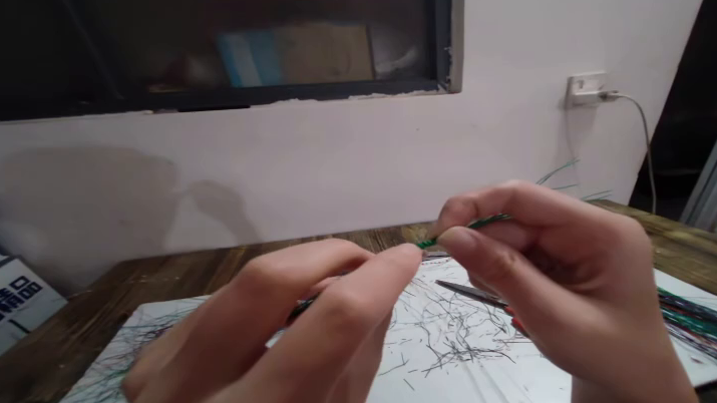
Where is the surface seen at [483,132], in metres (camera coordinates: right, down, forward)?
(0.283, -0.204, 0.705)

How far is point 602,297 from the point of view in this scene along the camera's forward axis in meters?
0.09

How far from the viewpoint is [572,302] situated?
85 millimetres

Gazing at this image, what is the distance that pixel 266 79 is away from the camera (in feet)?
2.20

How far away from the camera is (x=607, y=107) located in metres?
0.69

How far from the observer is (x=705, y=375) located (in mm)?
259

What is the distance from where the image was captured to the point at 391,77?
0.68 meters

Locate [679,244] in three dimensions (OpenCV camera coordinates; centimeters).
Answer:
(60.7, 10.6, 52.1)

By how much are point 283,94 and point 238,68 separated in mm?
96

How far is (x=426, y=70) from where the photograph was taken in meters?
0.69

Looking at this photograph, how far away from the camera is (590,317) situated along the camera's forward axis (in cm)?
8.1

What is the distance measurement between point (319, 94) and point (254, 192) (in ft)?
0.97

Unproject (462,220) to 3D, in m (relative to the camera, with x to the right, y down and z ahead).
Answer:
(0.037, 0.009, 0.109)

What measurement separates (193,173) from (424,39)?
58.3 cm

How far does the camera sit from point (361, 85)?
0.68 meters
